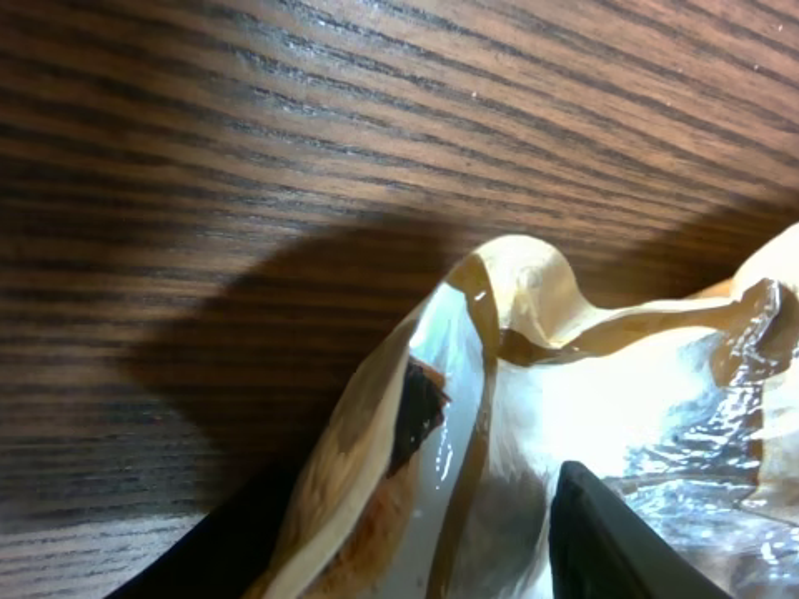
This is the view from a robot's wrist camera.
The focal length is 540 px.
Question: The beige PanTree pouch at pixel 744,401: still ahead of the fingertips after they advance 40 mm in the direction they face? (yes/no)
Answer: no

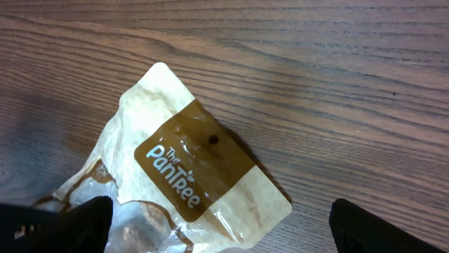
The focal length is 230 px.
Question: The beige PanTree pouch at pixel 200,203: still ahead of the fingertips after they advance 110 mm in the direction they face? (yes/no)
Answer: no

